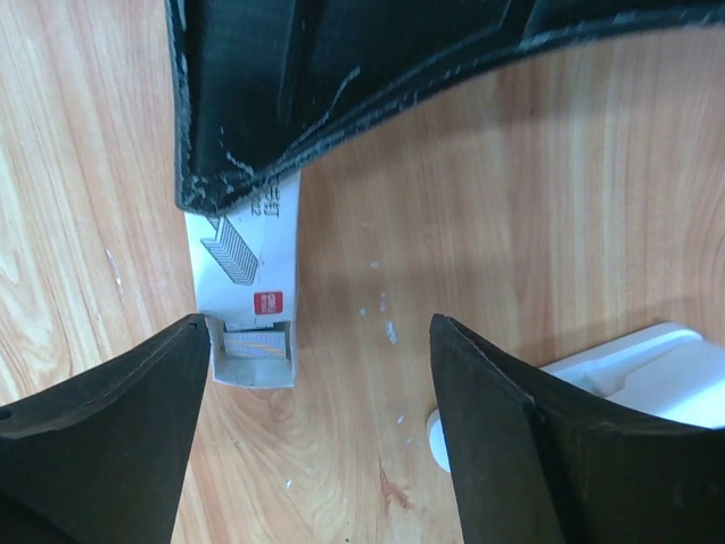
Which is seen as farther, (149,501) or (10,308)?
(10,308)

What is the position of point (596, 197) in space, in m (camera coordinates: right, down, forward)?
(0.081, -0.026, 0.176)

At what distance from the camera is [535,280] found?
0.602ft

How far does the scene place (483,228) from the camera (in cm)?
17.5

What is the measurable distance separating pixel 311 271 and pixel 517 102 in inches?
3.49

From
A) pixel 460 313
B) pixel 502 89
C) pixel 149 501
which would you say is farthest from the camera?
pixel 460 313

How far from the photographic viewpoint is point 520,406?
84mm

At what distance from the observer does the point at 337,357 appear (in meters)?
0.18

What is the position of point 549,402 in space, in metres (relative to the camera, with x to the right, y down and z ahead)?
(0.031, 0.022, 0.084)

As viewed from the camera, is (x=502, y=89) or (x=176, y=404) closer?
(x=176, y=404)

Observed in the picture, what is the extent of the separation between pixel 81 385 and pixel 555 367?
16.4 centimetres

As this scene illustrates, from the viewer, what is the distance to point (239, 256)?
0.13 m

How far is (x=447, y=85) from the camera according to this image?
0.09 meters

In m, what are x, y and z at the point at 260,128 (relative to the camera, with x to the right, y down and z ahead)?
(-0.022, -0.031, 0.102)

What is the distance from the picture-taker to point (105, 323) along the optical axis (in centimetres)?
17.1

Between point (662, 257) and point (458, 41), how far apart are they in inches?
5.46

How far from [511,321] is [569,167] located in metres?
0.06

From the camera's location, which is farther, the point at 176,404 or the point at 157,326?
the point at 157,326

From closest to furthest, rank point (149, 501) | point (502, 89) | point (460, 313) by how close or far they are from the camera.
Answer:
1. point (149, 501)
2. point (502, 89)
3. point (460, 313)

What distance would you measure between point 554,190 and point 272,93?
11.4 centimetres

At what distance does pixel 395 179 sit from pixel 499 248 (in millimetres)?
45

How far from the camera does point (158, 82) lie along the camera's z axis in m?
0.15

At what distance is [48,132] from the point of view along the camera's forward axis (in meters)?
0.15
